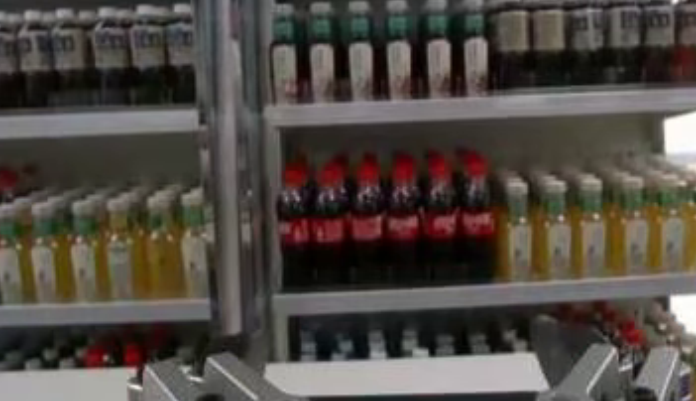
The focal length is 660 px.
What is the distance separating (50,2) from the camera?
1547mm

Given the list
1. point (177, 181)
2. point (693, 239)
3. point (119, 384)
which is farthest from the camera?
point (177, 181)

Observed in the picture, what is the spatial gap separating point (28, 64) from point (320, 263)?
0.676 meters

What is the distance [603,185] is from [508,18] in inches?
14.66

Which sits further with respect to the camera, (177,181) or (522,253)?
(177,181)

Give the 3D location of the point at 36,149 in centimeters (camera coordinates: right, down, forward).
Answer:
(-72.7, -11.9, 158.2)

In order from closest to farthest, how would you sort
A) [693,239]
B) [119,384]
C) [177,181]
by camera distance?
[119,384] → [693,239] → [177,181]

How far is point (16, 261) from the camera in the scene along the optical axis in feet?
4.239

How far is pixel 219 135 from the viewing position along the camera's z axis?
1.136 metres

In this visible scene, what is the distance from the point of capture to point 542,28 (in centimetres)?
122.7

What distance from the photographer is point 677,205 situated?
3.973 feet

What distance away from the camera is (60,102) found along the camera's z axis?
51.63 inches

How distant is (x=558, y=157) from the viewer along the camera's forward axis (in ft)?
5.050

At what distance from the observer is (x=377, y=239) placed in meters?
1.255

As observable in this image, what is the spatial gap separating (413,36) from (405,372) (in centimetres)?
76.2

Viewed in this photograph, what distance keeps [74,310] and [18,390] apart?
1.937ft

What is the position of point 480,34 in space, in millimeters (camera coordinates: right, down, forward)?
(256, -317, 1243)

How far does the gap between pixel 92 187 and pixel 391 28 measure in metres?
0.719

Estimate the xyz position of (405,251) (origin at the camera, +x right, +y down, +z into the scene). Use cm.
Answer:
(11.2, 9.6, 125.3)

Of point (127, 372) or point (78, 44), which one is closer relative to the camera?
point (127, 372)

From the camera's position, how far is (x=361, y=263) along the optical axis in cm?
126.7

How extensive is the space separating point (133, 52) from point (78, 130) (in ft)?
0.589
